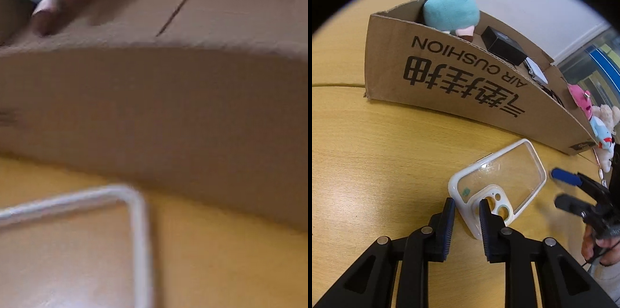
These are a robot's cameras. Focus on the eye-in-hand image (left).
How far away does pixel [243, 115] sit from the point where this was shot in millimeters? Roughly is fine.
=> 108 mm
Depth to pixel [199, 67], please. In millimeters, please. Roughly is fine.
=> 99 mm
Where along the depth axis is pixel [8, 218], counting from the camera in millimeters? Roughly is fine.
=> 179 mm
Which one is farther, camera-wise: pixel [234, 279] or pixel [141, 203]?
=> pixel [141, 203]
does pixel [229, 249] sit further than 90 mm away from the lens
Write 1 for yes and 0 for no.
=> 1
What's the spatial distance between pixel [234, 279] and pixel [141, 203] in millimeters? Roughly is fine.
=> 55 mm
